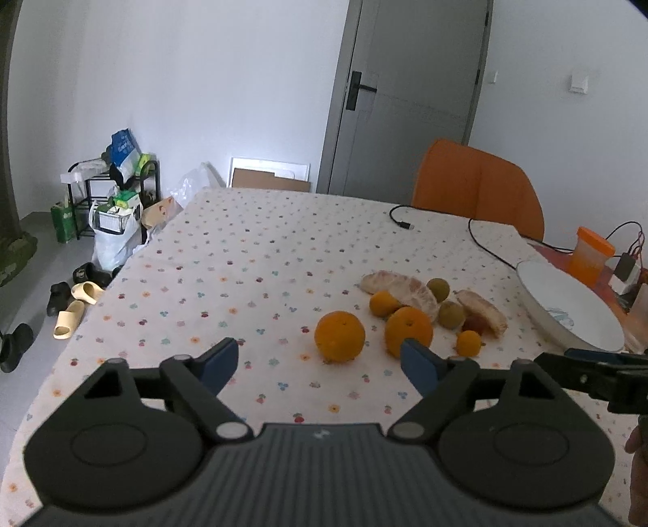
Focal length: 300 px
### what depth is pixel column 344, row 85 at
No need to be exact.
Around 143 centimetres.

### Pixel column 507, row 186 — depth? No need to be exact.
Roughly 77 centimetres from the viewpoint.

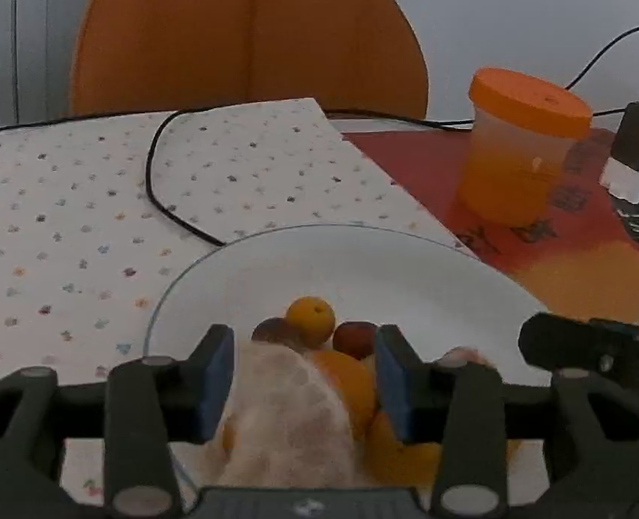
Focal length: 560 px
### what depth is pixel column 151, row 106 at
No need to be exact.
Around 60 centimetres.

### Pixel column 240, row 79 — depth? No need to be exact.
Roughly 69 centimetres from the viewpoint.

